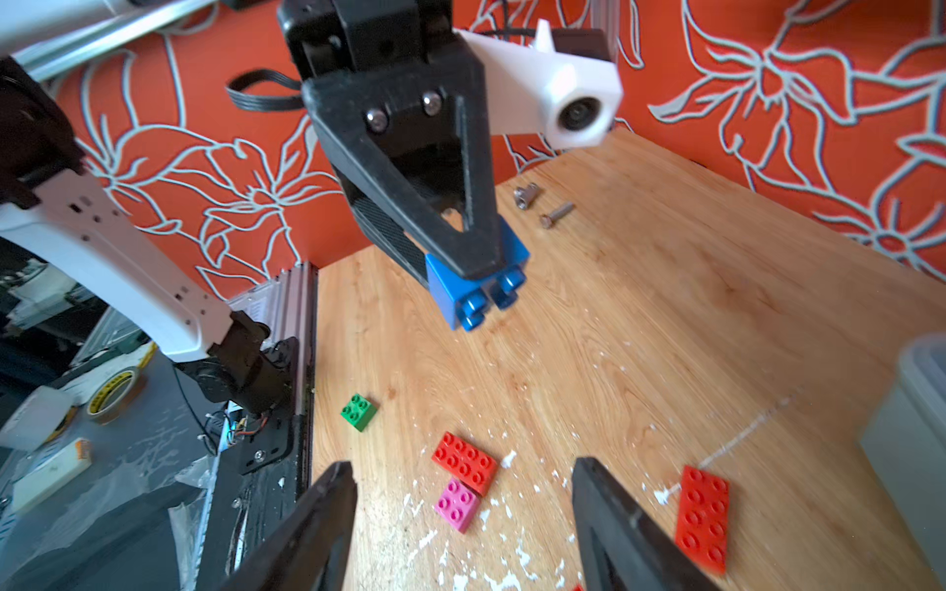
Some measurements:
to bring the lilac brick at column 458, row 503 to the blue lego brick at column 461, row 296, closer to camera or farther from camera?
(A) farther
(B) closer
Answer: B
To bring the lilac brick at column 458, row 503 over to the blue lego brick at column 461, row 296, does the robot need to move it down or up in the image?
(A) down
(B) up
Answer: B
